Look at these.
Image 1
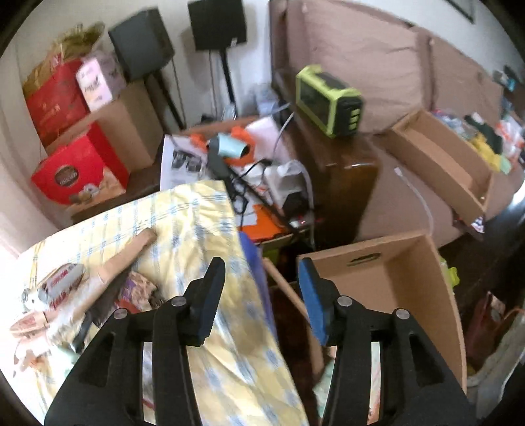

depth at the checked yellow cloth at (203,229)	20 cm.
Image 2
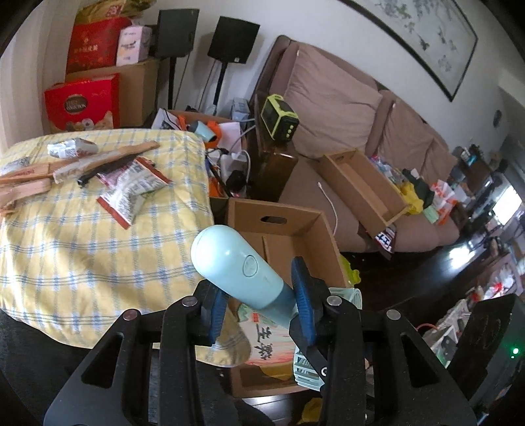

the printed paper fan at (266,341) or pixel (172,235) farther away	The printed paper fan at (266,341).
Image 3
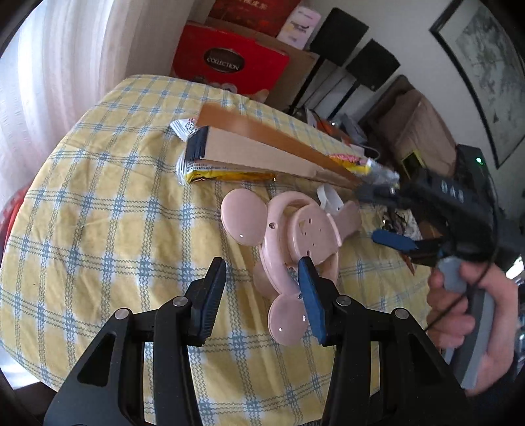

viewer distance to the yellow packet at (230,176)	18 cm.
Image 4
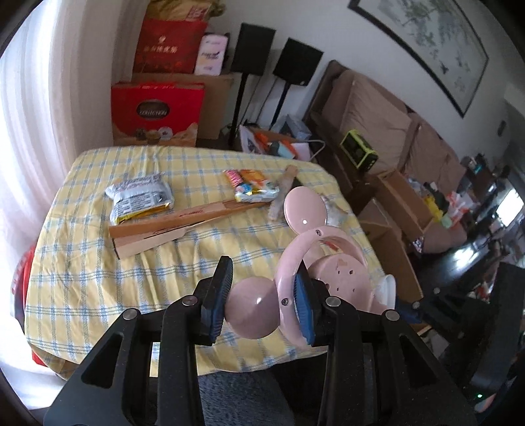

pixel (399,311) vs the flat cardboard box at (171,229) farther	The flat cardboard box at (171,229).
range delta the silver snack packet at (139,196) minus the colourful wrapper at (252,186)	-6 cm.
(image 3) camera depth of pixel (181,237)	14 cm.
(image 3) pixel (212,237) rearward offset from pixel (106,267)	5 cm.
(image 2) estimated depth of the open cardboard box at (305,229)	54 cm.
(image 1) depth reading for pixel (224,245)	19 cm.
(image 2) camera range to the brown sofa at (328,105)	78 cm.
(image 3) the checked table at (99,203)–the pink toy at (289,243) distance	14 cm.
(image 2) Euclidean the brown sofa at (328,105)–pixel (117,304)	96 cm.
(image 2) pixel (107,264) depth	18 cm.
